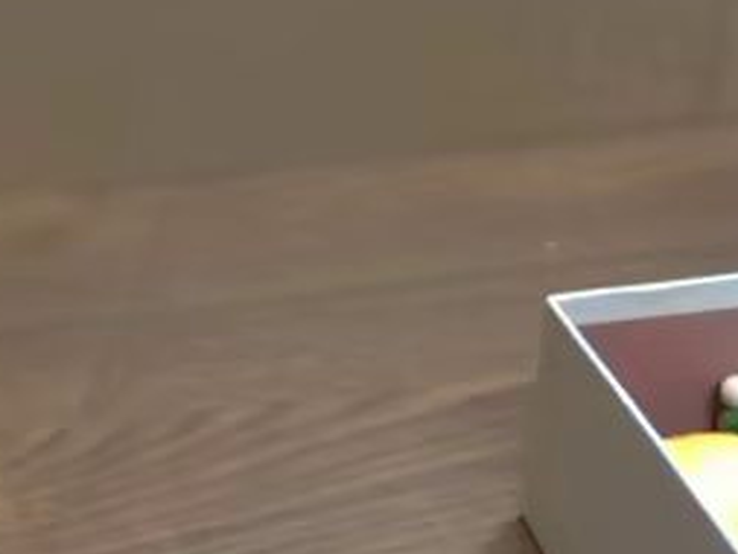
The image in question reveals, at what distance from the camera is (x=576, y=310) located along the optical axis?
31.0 cm

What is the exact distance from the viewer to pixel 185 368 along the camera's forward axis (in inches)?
16.60

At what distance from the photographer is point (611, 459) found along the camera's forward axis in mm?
277

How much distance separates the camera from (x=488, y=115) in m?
0.630

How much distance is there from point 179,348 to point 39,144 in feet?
0.691

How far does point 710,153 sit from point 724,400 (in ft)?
1.073

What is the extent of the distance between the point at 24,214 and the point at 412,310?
254mm

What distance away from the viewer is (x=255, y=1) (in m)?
0.558

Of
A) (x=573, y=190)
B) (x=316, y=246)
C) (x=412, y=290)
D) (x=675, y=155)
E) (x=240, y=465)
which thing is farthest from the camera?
(x=675, y=155)

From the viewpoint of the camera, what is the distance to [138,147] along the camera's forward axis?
1.917 feet

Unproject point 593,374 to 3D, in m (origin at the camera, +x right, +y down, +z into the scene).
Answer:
(0.063, 0.028, 0.282)

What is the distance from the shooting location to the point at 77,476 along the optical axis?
0.358 meters

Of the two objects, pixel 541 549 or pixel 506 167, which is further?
pixel 506 167

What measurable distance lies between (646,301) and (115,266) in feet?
0.958

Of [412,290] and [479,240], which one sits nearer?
[412,290]

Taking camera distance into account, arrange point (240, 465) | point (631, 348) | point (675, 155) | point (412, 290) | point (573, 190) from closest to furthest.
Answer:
1. point (631, 348)
2. point (240, 465)
3. point (412, 290)
4. point (573, 190)
5. point (675, 155)

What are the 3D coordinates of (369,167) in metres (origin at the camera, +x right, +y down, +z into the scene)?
(-0.002, -0.069, 0.612)

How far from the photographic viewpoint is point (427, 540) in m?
0.336

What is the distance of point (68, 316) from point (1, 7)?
197 millimetres

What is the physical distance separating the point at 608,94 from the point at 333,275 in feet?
0.839

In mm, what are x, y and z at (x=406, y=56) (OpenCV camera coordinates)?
(21, -136, 598)

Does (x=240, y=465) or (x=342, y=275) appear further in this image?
(x=342, y=275)

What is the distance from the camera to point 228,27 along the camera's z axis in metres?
0.562
